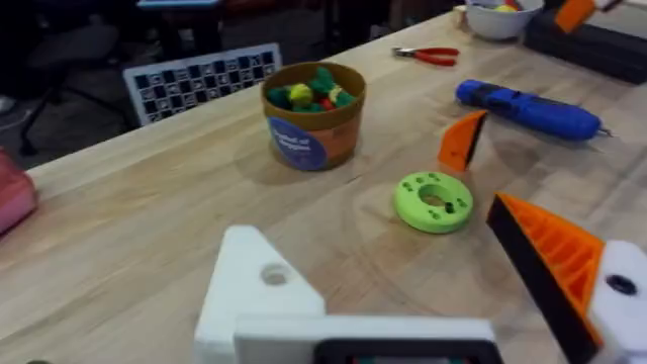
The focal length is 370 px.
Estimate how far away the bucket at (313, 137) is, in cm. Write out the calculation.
Actual span ≈ 11.9 cm
Edges: (266, 116), (360, 116)
Span in pixels = 360 − 266 = 94 px
Distance from the camera = focal length × actual span ÷ span in pixels = 370 × 11.9 ÷ 94 = 46.8 cm
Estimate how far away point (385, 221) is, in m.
0.432
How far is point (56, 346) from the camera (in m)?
0.337
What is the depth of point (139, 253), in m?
0.413
